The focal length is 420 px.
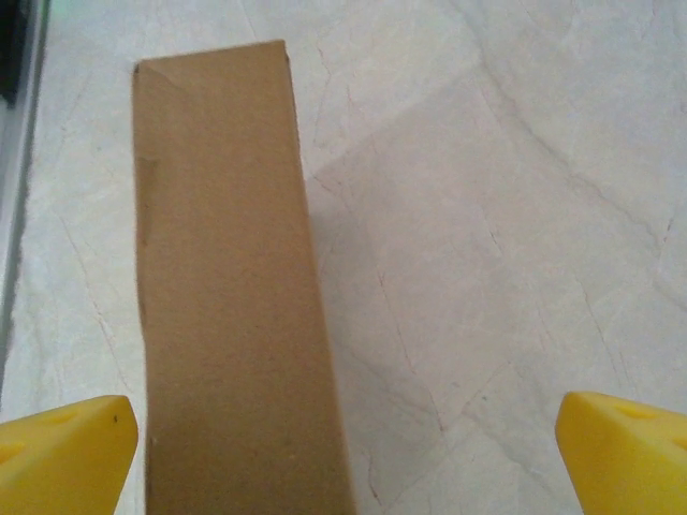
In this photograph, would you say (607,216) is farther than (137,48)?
No

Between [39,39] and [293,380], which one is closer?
[293,380]

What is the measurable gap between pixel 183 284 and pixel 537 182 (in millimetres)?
256

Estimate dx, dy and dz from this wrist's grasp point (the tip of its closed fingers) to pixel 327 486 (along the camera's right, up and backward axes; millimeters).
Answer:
(-4, -20, -9)

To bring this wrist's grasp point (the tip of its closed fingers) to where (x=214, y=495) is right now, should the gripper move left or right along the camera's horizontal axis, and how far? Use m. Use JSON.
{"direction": "left", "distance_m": 0.031}

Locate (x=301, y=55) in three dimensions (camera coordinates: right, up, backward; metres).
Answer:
(-0.029, 0.160, -0.330)

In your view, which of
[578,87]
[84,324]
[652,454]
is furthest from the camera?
[578,87]

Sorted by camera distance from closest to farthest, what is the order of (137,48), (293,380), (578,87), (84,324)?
(293,380) < (84,324) < (578,87) < (137,48)

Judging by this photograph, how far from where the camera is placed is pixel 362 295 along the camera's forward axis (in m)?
0.28

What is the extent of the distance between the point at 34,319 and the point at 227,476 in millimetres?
257

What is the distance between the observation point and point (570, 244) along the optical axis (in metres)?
0.28

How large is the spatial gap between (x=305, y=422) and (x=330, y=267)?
0.18 metres

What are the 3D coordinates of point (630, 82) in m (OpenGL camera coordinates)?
(0.213, 0.129, -0.305)

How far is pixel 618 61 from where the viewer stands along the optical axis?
1.017 feet

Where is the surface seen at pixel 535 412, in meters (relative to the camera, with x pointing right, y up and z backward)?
(0.117, -0.092, -0.250)

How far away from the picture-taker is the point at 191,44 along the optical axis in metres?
0.34

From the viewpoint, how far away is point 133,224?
0.981 feet

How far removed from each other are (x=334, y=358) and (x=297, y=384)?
0.16 meters

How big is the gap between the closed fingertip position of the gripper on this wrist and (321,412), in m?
0.01

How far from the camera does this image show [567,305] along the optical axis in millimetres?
265

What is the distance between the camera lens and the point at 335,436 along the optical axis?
105mm

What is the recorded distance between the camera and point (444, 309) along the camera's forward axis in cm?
27.0

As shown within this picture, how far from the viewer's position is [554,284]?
0.27 meters

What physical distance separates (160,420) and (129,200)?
0.791 ft

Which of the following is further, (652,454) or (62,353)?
(62,353)

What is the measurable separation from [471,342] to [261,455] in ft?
0.62

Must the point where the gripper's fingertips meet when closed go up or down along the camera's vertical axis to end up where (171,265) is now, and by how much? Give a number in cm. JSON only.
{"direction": "up", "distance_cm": 3.3}
